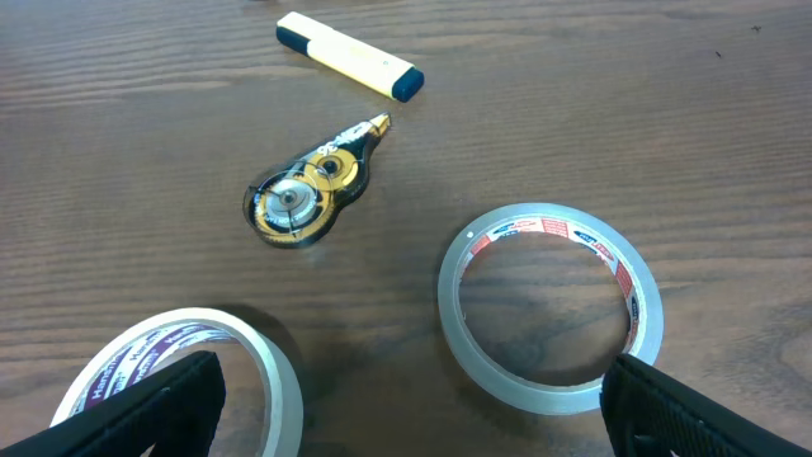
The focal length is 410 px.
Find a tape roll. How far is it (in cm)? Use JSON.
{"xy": [546, 217], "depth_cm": 20.0}
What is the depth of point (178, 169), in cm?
24.6
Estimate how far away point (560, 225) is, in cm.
19.9
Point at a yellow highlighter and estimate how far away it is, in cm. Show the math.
Position in the image: (373, 67)
Opposite edges: (341, 72), (356, 40)
Apparent size = √((356 − 341)² + (72 − 40)²) = 35 px
True size ≈ 2.4 cm
Distance = focal length × true size / apparent size = 410 × 2.4 / 35 = 28.1 cm
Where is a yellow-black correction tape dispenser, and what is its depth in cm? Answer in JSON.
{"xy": [297, 196], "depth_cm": 21.5}
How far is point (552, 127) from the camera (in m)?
0.238
